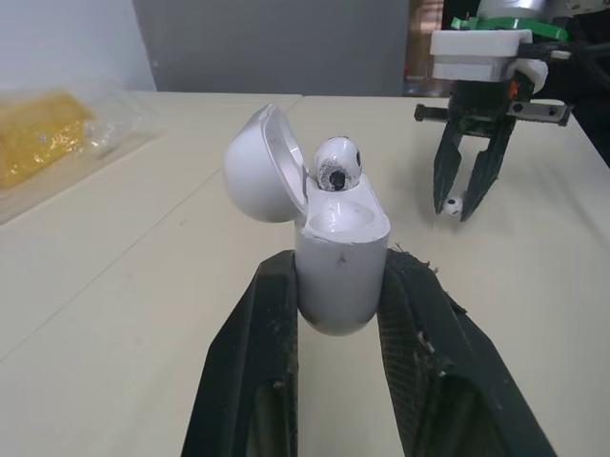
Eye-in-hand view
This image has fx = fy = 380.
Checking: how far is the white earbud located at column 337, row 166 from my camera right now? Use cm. 8.3 centimeters
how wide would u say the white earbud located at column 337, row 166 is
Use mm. 10 millimeters
